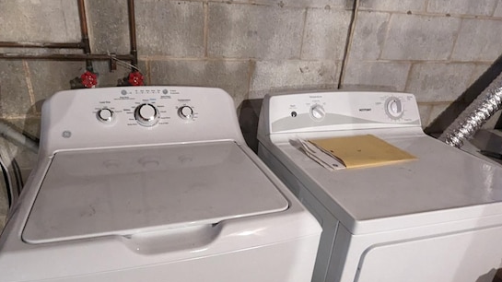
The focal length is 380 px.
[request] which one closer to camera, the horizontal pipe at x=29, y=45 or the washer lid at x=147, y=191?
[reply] The washer lid
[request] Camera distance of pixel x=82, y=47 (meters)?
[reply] Around 1.205 meters
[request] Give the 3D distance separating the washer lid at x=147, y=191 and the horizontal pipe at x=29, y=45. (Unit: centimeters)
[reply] Around 65.5 centimeters
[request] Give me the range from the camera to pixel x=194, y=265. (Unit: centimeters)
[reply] Around 75.9 centimeters
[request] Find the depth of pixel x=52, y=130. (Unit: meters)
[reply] Around 1.059 meters
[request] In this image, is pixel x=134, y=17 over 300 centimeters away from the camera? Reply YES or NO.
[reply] NO
